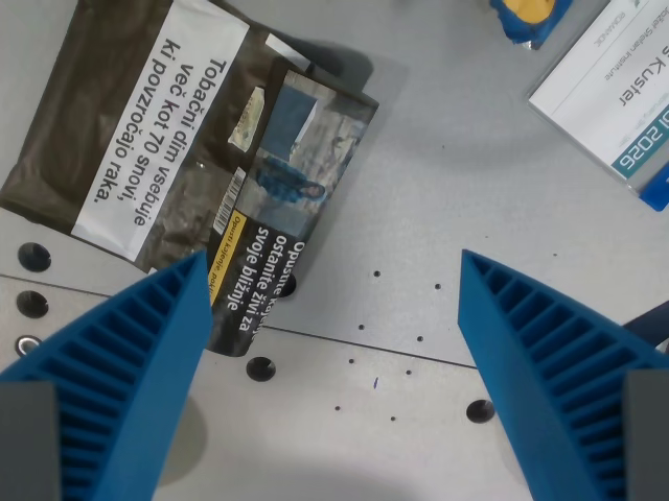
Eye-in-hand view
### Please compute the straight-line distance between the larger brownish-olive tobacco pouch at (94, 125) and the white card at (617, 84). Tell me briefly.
Just about 26.0 cm.

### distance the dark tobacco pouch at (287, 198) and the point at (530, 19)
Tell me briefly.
About 13.4 cm apart.

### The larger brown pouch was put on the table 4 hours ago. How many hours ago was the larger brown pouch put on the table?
It was put there 4 hours ago.

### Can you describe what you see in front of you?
Between two blue gripper fingers is a grey surface with holes in it, holding two dark packages with Slovenian smoking warnings, part of a printed white card and part of a blue and yellow item.

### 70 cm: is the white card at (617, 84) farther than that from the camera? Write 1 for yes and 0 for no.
0

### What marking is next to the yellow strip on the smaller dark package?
A barcode

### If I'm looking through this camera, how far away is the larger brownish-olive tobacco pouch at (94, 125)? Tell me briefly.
31.8 cm from the camera.

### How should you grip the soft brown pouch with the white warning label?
Gently, without crushing it

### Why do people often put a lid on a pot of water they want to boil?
A lid keeps the heat in, so the water boils sooner.

